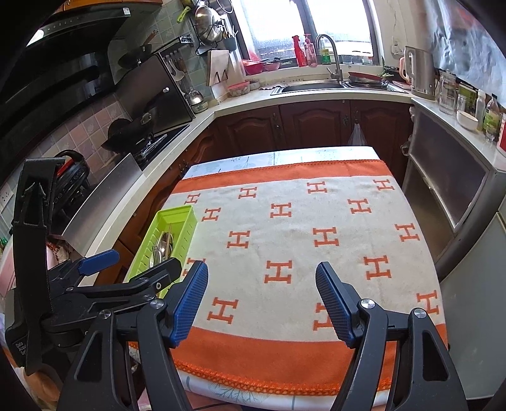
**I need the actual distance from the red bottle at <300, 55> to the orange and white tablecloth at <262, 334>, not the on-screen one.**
roughly 160.0 cm

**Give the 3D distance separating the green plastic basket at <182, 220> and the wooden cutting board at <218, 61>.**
roughly 106.8 cm

